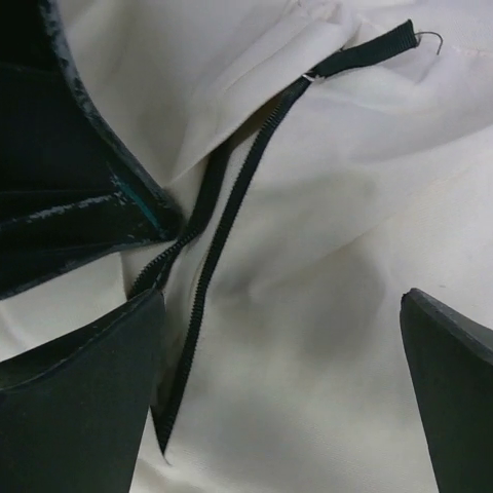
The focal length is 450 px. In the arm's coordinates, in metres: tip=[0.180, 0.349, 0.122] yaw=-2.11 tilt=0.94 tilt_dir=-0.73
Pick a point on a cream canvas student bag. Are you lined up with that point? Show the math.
Cream canvas student bag: pixel (460, 179)
Where the gripper would land if lowered straight down: (269, 293)
Gap right in the picture ≈ 0.085 m
Gap up in the picture ≈ 0.047 m
Picture right, in the arm's axes = (cos(yaw), sin(yaw)) = (cos(-2.11), sin(-2.11)) = (-0.513, -0.858)
Picture up, in the arm's axes = (-sin(yaw), cos(yaw)) = (0.858, -0.513)
Move = gap right × picture right + gap up × picture up = 0.085 × (-0.513, -0.858) + 0.047 × (0.858, -0.513) = (-0.003, -0.097) m
Target = tip + move = (0.180, 0.349) + (-0.003, -0.097) = (0.177, 0.252) m
Length of the move = √((-0.003)² + (-0.097)²) = 0.097 m
Lined up (within 0.02 m)? 0.097 ≥ 0.02, so no
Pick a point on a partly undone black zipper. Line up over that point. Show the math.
Partly undone black zipper: pixel (396, 41)
Where the gripper would land if lowered straight down: (269, 293)
Gap right in the picture ≈ 0.057 m
Gap up in the picture ≈ 0.106 m
Picture right, in the arm's axes = (cos(yaw), sin(yaw)) = (cos(-2.11), sin(-2.11)) = (-0.513, -0.858)
Picture up, in the arm's axes = (-sin(yaw), cos(yaw)) = (0.858, -0.513)
Move = gap right × picture right + gap up × picture up = 0.057 × (-0.513, -0.858) + 0.106 × (0.858, -0.513) = (0.062, -0.103) m
Target = tip + move = (0.180, 0.349) + (0.062, -0.103) = (0.242, 0.246) m
Length of the move = √(0.062² + (-0.103)²) = 0.120 m
Lined up before moving (within 0.02 m)? 0.120 ≥ 0.02, so no
